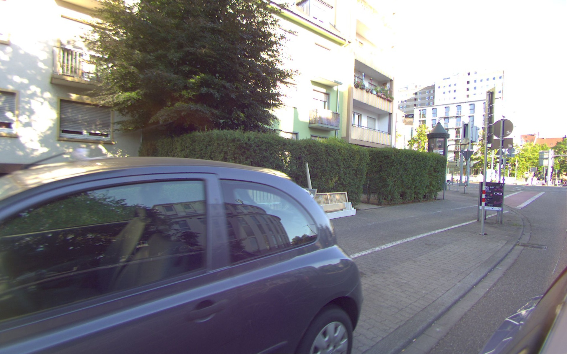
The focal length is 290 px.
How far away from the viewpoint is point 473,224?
848cm

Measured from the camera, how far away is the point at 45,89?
10567 millimetres

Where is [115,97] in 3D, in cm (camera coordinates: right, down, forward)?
(-458, -206, 819)

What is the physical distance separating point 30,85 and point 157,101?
15.6ft

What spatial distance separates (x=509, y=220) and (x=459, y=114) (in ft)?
241

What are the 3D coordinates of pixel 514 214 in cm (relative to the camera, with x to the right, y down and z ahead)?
(874, 146, 1090)

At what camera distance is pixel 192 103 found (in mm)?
8257

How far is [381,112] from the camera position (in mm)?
26245

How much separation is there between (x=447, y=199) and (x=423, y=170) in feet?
8.39

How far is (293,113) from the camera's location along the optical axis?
18.3 meters

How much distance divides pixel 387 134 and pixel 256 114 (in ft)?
56.8

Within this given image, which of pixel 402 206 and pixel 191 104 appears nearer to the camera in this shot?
pixel 191 104

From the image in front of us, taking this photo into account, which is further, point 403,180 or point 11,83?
point 403,180

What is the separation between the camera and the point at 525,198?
1706 cm

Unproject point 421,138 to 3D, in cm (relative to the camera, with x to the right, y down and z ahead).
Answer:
(3194, -759, 6584)

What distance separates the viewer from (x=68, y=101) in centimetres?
1113

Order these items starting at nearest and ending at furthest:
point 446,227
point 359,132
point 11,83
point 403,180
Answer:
point 446,227, point 11,83, point 403,180, point 359,132

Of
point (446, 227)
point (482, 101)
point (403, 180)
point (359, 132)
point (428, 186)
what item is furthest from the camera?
point (482, 101)

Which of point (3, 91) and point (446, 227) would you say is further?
point (3, 91)

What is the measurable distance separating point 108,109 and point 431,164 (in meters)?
14.2

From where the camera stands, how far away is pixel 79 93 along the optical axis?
36.8 feet

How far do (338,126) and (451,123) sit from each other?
6617cm

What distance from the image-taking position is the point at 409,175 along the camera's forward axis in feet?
42.7
